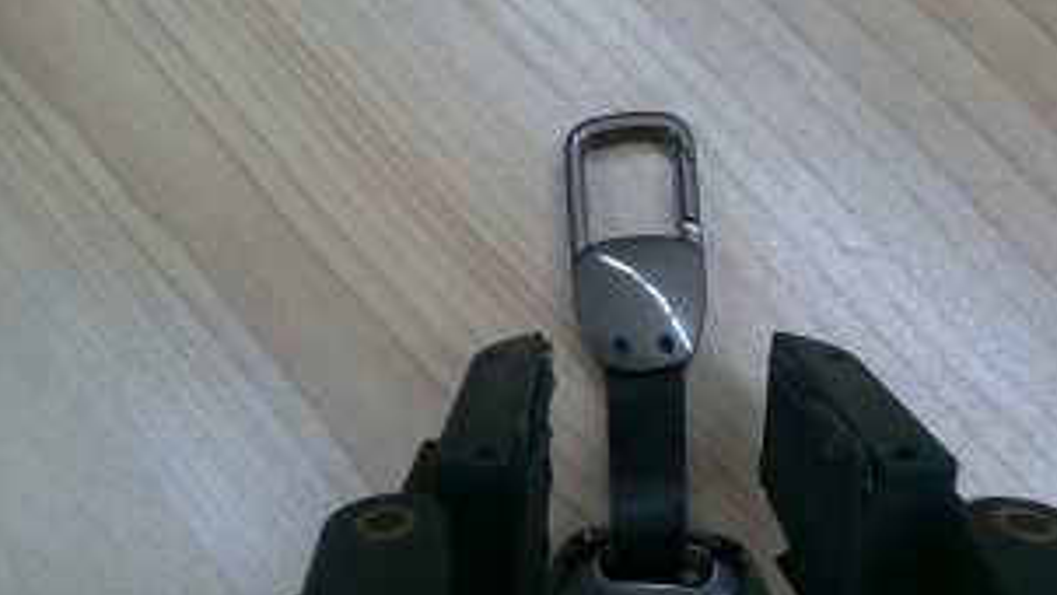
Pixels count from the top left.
the grey metal key clip near [638, 274] aperture needed - 2.1 cm
distance camera to the grey metal key clip near [638, 274] - 11.7 cm
